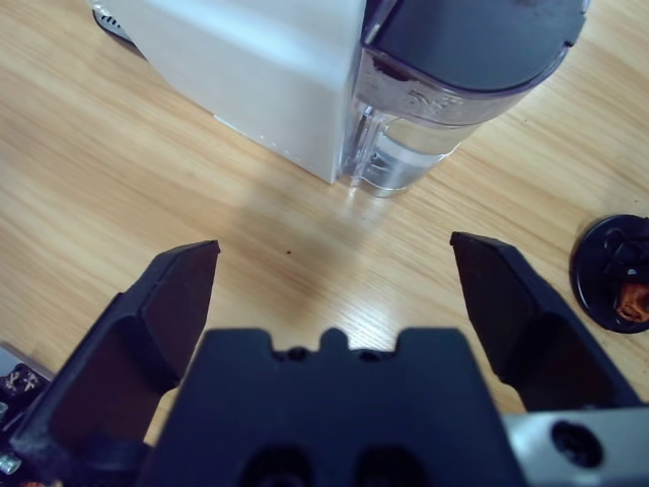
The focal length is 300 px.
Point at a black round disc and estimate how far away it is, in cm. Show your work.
Location: (595, 291)
Endpoints: (609, 217), (609, 329)
Apparent span = 329 - 217 = 112 px
Physical span ~ 10.3 cm
Depth = focal length * physical span / apparent span = 300 * 10.3 / 112 = 27.6 cm
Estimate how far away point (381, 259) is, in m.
0.27
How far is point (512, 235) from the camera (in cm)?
28.0
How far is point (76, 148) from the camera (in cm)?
26.9
